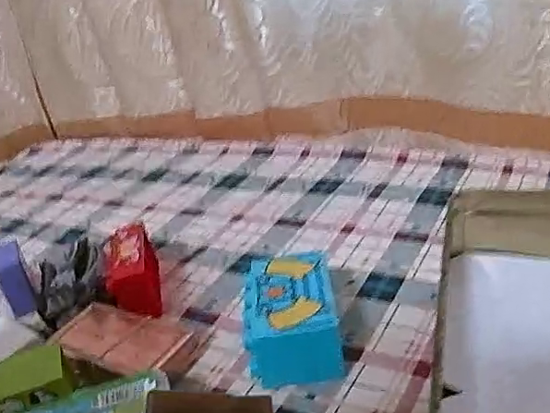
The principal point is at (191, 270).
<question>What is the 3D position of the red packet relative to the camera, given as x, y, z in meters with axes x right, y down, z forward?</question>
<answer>(-0.036, -0.010, 0.310)</answer>
